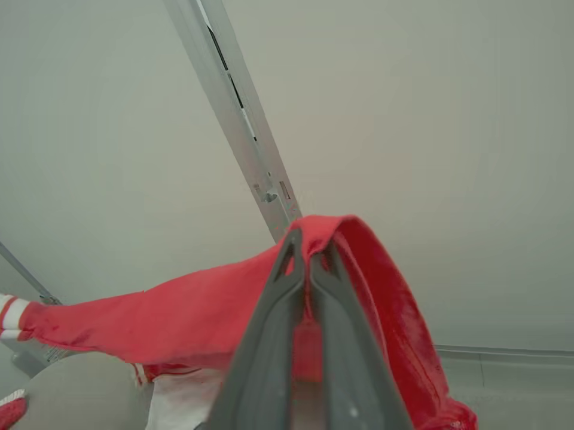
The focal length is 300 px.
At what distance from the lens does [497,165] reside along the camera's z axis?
0.38 meters

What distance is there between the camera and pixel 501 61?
12.58 inches

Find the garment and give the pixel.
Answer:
[183,317]

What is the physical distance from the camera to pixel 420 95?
1.196ft

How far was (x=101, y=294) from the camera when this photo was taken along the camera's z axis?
0.93 m

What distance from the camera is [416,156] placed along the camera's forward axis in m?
0.41

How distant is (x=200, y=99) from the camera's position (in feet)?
1.53

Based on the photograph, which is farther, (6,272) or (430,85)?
(6,272)

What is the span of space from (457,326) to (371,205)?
316 millimetres

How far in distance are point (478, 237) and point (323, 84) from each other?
33.1 centimetres

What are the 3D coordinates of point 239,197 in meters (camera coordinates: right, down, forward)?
(-0.087, -0.032, 0.551)

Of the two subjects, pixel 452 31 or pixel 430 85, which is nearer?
pixel 452 31

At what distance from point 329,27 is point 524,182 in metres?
0.33

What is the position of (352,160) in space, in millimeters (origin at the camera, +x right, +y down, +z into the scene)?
(100, -82, 441)

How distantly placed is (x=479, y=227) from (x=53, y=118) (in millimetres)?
798

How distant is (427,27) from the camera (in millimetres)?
325

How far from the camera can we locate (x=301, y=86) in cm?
40.5

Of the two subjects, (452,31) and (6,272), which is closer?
(452,31)
